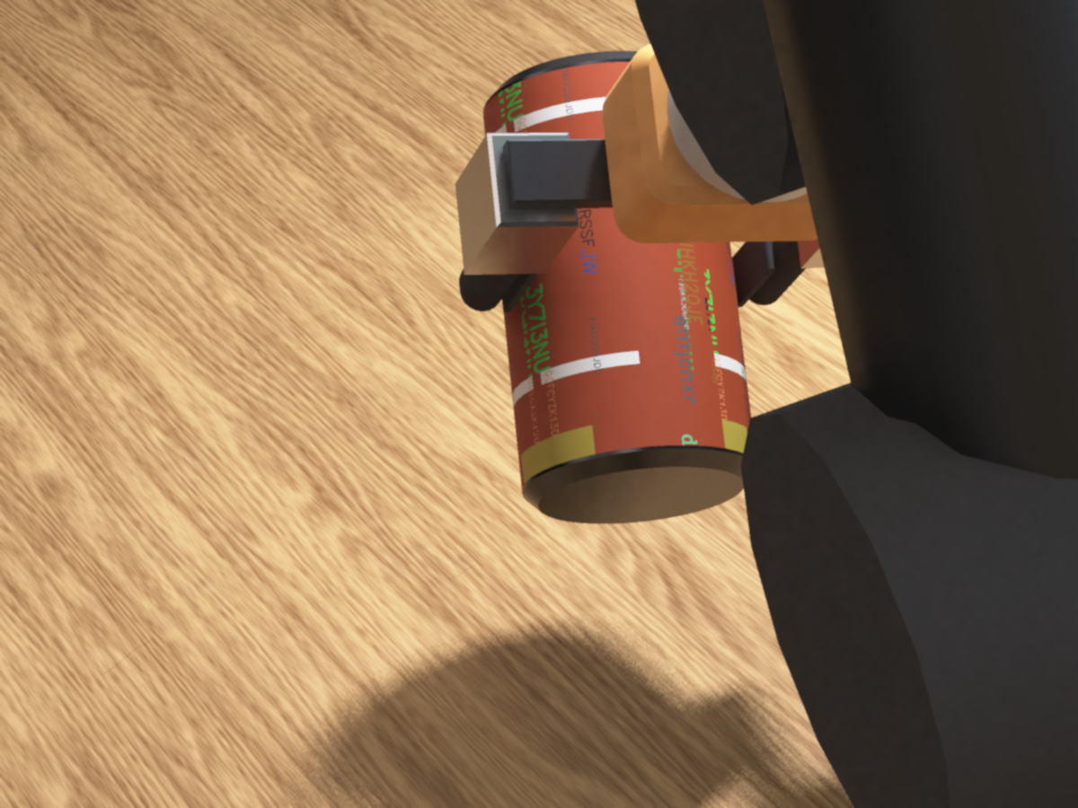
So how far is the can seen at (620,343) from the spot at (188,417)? From the can seen at (620,343) to the spot at (188,417) it is 33.6 centimetres.
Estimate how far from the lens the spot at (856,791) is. The distance between the lens and the spot at (856,791) is 84.3 centimetres.
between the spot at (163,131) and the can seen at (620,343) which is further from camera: Of the spot at (163,131) and the can seen at (620,343), the one farther from the camera is the spot at (163,131).
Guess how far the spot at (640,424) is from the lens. In camera coordinates, the spot at (640,424) has a depth of 108.8 centimetres.
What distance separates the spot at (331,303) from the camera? The depth at the spot at (331,303) is 145.6 centimetres.
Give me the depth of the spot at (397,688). The spot at (397,688) lies at roughly 119.9 centimetres from the camera.
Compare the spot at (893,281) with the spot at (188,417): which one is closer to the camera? Weighing the spot at (893,281) against the spot at (188,417) for camera distance, the nearer is the spot at (893,281).
